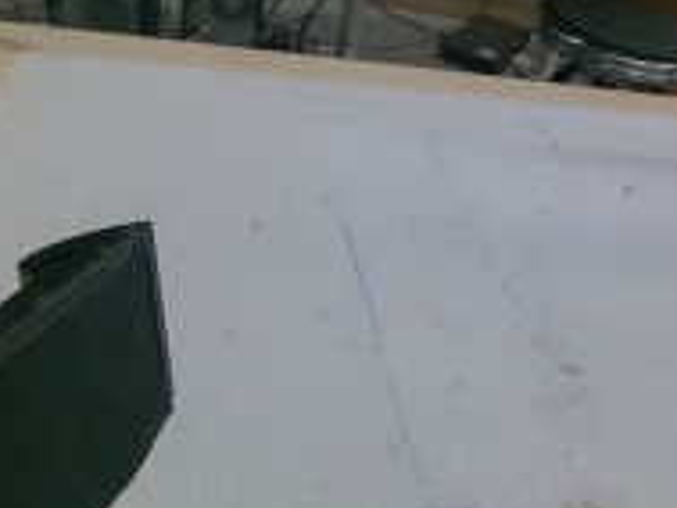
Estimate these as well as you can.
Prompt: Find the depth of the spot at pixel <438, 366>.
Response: 24.5 cm

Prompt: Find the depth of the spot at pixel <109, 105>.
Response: 36.1 cm

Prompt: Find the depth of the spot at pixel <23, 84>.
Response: 36.7 cm

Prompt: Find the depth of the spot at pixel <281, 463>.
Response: 20.6 cm

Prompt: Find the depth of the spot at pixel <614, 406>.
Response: 24.0 cm

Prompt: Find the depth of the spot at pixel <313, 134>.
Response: 36.9 cm

